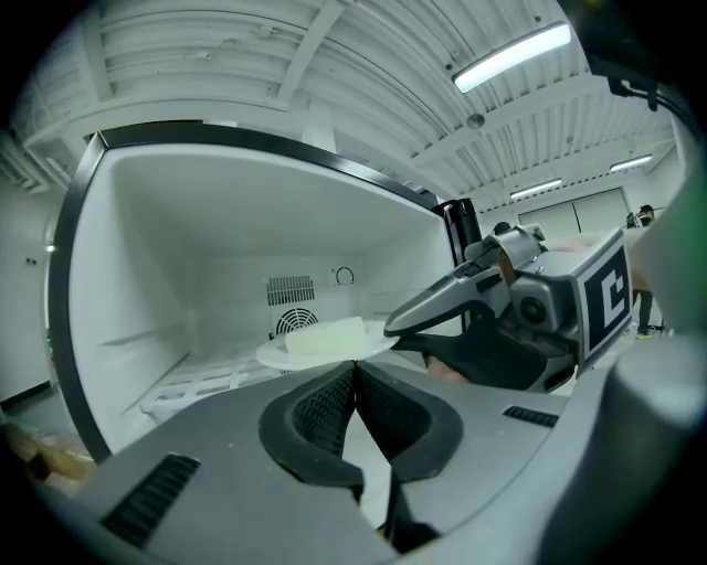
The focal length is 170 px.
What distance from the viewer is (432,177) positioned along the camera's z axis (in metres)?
3.387

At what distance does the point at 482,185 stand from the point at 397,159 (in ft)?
11.951

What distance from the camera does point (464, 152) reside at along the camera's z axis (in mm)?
2762

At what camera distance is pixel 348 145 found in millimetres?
2136

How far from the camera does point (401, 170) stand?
291.9 centimetres

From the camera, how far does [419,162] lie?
2.910m

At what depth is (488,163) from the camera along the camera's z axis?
303.0 cm

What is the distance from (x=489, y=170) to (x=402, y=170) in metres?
2.838

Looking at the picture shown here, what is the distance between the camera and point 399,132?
7.614ft

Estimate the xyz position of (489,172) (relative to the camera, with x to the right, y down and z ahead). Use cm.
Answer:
(371.1, -305.5, 336.9)

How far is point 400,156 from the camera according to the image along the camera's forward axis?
2.624 m

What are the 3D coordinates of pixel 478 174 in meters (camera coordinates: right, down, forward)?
(3.417, -3.003, 3.526)

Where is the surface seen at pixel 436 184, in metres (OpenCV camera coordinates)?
(1.993, -2.411, 3.516)

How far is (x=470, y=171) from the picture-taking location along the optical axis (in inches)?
135.03
